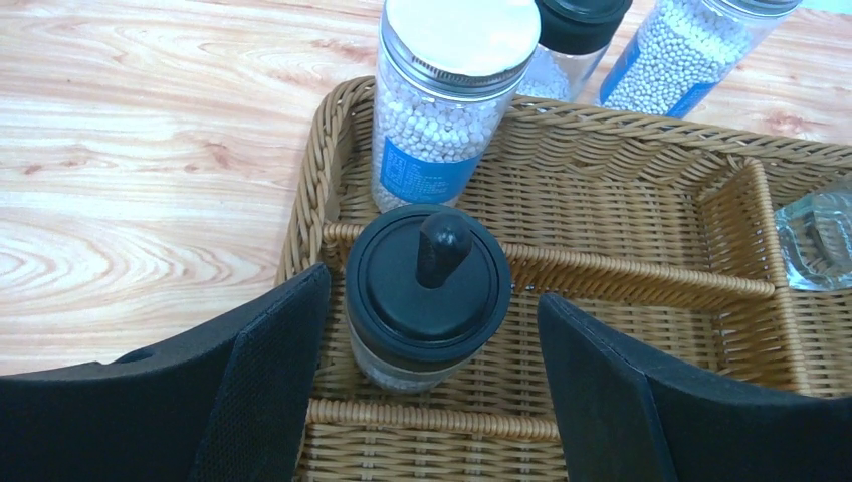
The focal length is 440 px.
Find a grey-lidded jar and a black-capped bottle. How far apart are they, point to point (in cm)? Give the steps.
Grey-lidded jar: at (452, 90), depth ~ 15.2 cm
Black-capped bottle: at (427, 291), depth ~ 15.4 cm
Gap across the image ~ 7.1 cm
Depth gap = 15.4 - 15.2 = 0.2 cm
Total distance = sqrt(gap across the image**2 + depth gap**2) = sqrt(7.1**2 + 0.2**2) = 7.1 cm
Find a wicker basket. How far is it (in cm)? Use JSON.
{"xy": [623, 201], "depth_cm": 31.2}
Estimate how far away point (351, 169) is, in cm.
29.0
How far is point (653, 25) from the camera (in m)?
0.246
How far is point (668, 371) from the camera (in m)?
0.083
